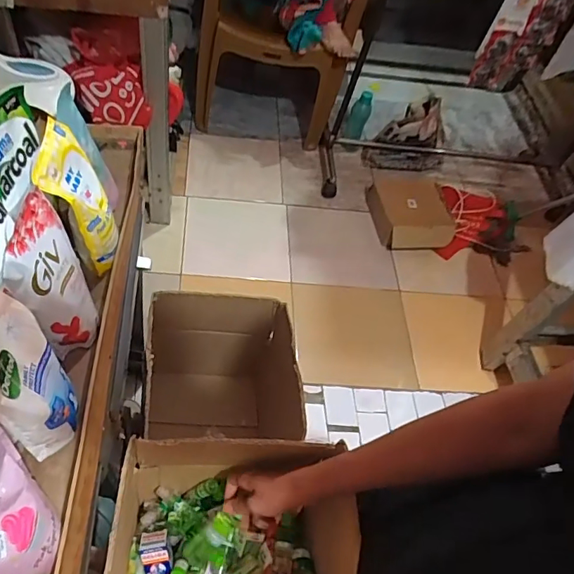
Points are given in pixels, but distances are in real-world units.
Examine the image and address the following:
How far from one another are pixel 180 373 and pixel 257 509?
65.0 centimetres

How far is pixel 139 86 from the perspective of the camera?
1.382 metres

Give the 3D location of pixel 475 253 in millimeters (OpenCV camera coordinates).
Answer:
(688, -103, 2021)

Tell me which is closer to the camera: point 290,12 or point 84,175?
point 84,175

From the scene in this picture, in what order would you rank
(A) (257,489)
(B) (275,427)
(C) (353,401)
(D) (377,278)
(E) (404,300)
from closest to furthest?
1. (A) (257,489)
2. (B) (275,427)
3. (C) (353,401)
4. (E) (404,300)
5. (D) (377,278)

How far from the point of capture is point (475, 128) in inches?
104.78

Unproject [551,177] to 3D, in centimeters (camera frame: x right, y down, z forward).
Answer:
(113.8, -45.4, 247.8)

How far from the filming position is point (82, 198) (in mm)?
605

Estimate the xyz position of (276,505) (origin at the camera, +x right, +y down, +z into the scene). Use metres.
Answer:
(-0.015, 0.274, 0.575)

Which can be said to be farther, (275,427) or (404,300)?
(404,300)

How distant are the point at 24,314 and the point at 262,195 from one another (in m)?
1.572

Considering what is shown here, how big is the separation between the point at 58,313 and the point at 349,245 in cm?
157.1

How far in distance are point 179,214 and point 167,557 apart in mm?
1367

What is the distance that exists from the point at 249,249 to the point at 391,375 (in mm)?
760

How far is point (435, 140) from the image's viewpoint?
226.5 centimetres

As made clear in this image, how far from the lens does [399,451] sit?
0.488m

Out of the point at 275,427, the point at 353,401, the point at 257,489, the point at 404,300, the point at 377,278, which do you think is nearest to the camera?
the point at 257,489

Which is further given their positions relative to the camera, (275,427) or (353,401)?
(353,401)

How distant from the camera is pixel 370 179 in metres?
2.272

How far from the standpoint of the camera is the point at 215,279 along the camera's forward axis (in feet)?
5.583

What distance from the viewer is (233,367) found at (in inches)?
47.04

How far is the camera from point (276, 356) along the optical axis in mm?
1166

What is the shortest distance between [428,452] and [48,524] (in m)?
0.374
